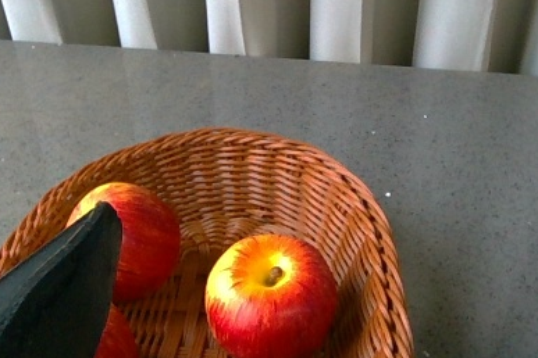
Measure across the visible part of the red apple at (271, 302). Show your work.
Actual size: about 7.0 cm
Edges: (206, 302), (337, 302)
Size in pixels = 337 - 206 = 131 px
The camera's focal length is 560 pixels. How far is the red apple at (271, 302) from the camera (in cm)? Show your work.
Depth = focal length * actual size / size in pixels = 560 * 7.0 / 131 = 29.9 cm
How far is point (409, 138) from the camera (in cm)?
55.3
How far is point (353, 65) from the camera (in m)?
0.693
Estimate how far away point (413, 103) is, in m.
0.613
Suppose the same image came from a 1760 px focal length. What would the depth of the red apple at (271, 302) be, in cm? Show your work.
Depth = focal length * actual size / size in pixels = 1760 * 7.0 / 131 = 94.0 cm
